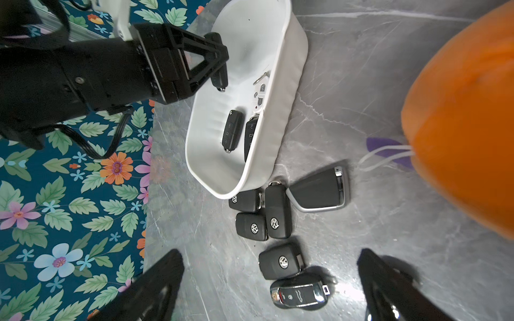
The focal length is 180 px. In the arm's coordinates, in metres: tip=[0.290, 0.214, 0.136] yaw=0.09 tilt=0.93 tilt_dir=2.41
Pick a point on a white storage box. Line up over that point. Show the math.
White storage box: at (261, 31)
Spot straight below the gripper: (346, 225)
Offset right in the picture ≈ -0.095 m
Offset up in the picture ≈ 0.250 m
Picture right, in the arm's axes = (cos(yaw), sin(yaw)) = (cos(0.09), sin(0.09)) = (0.996, 0.090)
Picture up, in the arm's axes = (-sin(yaw), cos(yaw)) = (-0.090, 0.996)
Move = offset right · picture right + offset up · picture up = -0.095 · (0.996, 0.090) + 0.250 · (-0.090, 0.996) = (-0.117, 0.240) m
Target = tip + move = (0.290, 0.214) + (-0.117, 0.240) = (0.173, 0.454) m
Length of the move = √((-0.117)² + 0.240²) = 0.267 m
Lined up already (within 0.02 m)? 0.267 ≥ 0.02, so no
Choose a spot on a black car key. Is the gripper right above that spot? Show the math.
Black car key: at (281, 261)
Spot straight below the gripper: (346, 225)
Offset right in the picture ≈ -0.072 m
Offset up in the picture ≈ -0.046 m
Picture right, in the arm's axes = (cos(yaw), sin(yaw)) = (cos(0.09), sin(0.09)) = (0.996, 0.090)
Picture up, in the arm's axes = (-sin(yaw), cos(yaw)) = (-0.090, 0.996)
Move = offset right · picture right + offset up · picture up = -0.072 · (0.996, 0.090) + (-0.046) · (-0.090, 0.996) = (-0.068, -0.052) m
Target = tip + move = (0.290, 0.214) + (-0.068, -0.052) = (0.222, 0.162) m
Length of the move = √((-0.068)² + (-0.052)²) = 0.086 m
Lined up (within 0.02 m)? 0.086 ≥ 0.02, so no
